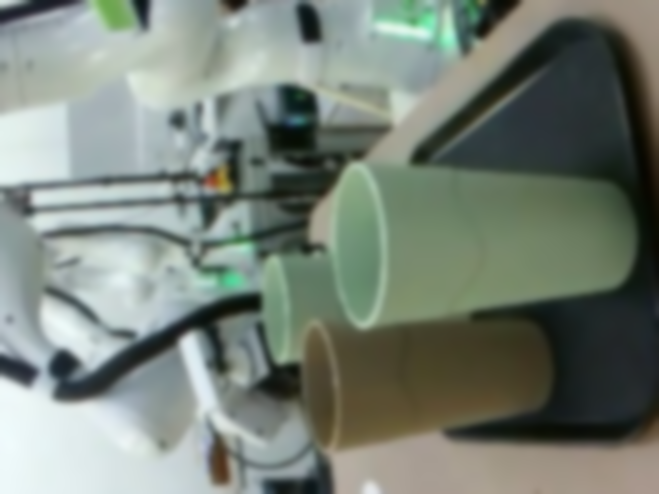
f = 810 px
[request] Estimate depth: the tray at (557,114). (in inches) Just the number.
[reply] 20.7
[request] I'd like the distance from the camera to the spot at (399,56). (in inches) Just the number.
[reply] 39.6
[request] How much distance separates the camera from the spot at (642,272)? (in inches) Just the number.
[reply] 16.9
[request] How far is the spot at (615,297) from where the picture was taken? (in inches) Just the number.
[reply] 17.8
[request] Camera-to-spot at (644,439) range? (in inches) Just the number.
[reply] 17.1
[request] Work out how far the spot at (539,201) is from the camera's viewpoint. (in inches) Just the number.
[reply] 16.3
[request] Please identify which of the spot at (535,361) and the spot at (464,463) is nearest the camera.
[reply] spot at (535,361)
